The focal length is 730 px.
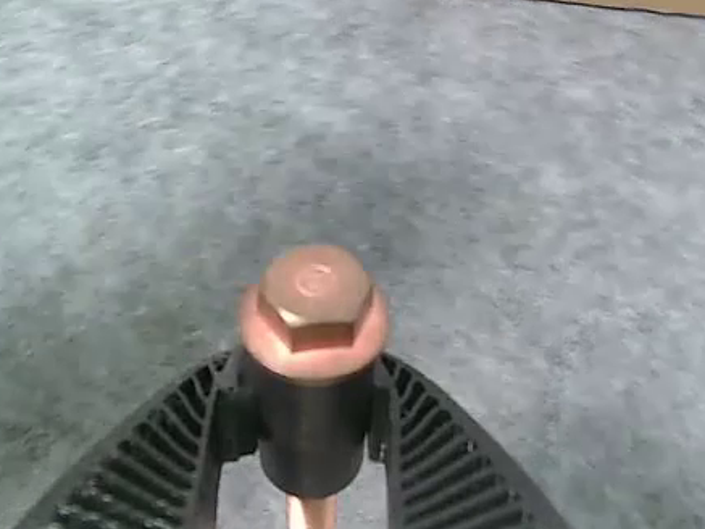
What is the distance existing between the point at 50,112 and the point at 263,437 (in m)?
0.21

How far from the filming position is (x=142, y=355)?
0.769 feet

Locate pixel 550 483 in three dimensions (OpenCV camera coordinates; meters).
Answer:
(0.057, 0.063, 0.211)

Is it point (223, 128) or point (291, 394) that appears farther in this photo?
point (223, 128)

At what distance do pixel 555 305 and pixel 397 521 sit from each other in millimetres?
156

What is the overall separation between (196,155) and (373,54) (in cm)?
8.0

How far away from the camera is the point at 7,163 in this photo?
0.27 m

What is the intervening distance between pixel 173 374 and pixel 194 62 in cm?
12.7

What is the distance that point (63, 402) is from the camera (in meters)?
0.23

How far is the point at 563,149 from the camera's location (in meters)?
0.26

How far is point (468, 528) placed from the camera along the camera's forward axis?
3.44 inches

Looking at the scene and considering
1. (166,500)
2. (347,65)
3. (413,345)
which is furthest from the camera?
(347,65)

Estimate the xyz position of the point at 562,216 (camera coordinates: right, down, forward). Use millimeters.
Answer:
(71, -16, 247)

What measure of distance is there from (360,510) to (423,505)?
4.95 inches

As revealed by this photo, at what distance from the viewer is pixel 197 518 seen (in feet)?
0.30

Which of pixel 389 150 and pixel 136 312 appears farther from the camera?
pixel 389 150

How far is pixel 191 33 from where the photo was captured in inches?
11.51

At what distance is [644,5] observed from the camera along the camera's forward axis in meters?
0.28

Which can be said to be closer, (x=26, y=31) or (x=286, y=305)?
(x=286, y=305)

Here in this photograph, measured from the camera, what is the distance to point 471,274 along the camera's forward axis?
0.24 m

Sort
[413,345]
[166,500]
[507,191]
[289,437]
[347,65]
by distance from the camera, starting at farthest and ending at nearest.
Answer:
[347,65]
[507,191]
[413,345]
[289,437]
[166,500]

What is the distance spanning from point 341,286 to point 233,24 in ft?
0.73

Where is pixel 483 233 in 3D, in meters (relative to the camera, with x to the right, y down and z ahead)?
(0.044, -0.011, 0.246)
